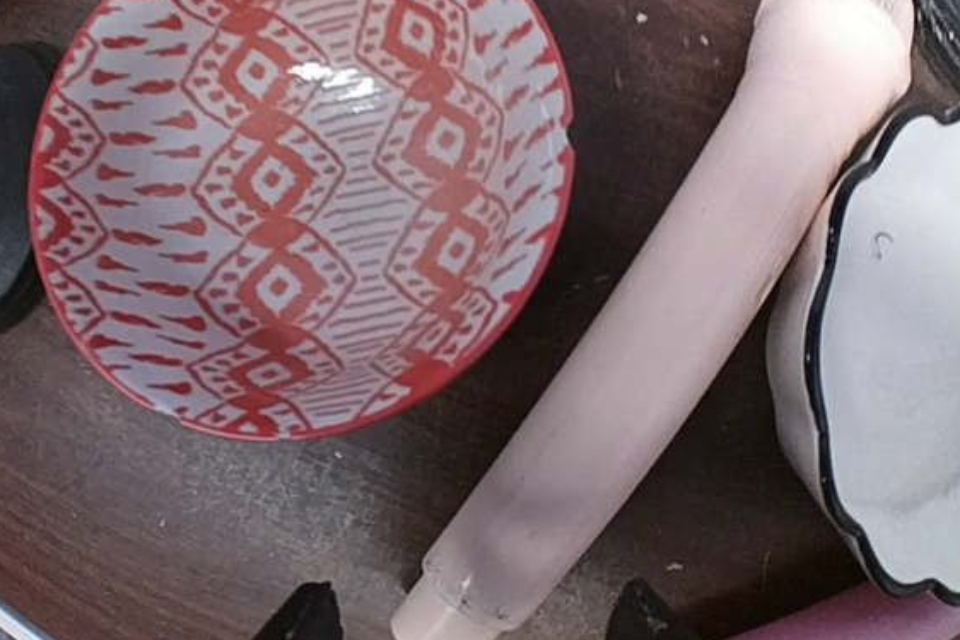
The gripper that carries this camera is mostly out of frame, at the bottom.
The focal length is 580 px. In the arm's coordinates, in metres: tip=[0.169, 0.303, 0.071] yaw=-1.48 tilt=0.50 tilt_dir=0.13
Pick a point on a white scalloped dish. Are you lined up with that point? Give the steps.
White scalloped dish: pixel (887, 323)
Spot straight below the gripper: (477, 550)
Offset right in the picture ≈ 0.127 m
Offset up in the picture ≈ 0.050 m
Picture right, in the arm's axes = (cos(yaw), sin(yaw)) = (cos(-1.48), sin(-1.48)) = (0.091, -0.996)
Picture up, in the arm's axes = (-sin(yaw), cos(yaw)) = (0.996, 0.091)
Move = offset right × picture right + offset up × picture up = 0.127 × (0.091, -0.996) + 0.050 × (0.996, 0.091) = (0.061, -0.122) m
New position = tip + move = (0.169, 0.303) + (0.061, -0.122) = (0.230, 0.181) m
Length of the move = √(0.061² + (-0.122)²) = 0.136 m
Lined up (within 0.02 m)? 0.136 ≥ 0.02, so no
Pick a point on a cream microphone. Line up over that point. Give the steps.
Cream microphone: pixel (829, 53)
Spot straight below the gripper: (477, 550)
Offset right in the picture ≈ 0.092 m
Offset up in the picture ≈ 0.117 m
Picture right, in the arm's axes = (cos(yaw), sin(yaw)) = (cos(-1.48), sin(-1.48)) = (0.091, -0.996)
Picture up, in the arm's axes = (-sin(yaw), cos(yaw)) = (0.996, 0.091)
Move = offset right × picture right + offset up × picture up = 0.092 × (0.091, -0.996) + 0.117 × (0.996, 0.091) = (0.125, -0.081) m
New position = tip + move = (0.169, 0.303) + (0.125, -0.081) = (0.294, 0.222) m
Length of the move = √(0.125² + (-0.081)²) = 0.149 m
Lined up to begin with (within 0.02 m)? 0.149 ≥ 0.02, so no
